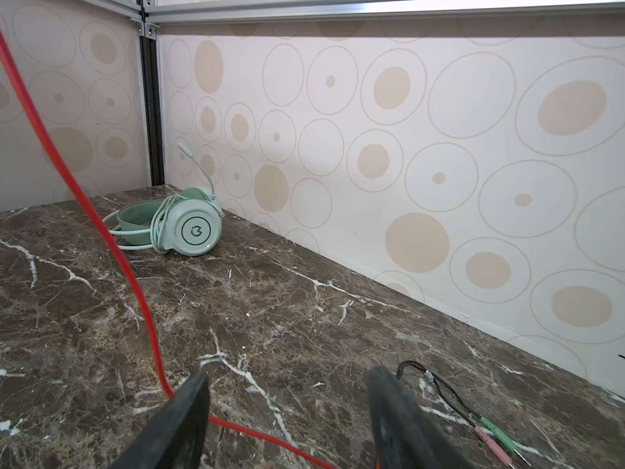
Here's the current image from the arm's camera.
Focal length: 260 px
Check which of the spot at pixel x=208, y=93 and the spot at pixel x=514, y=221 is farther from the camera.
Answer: spot at pixel x=208, y=93
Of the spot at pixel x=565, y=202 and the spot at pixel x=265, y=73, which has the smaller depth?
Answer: spot at pixel x=565, y=202
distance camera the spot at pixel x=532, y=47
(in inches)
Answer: 13.9
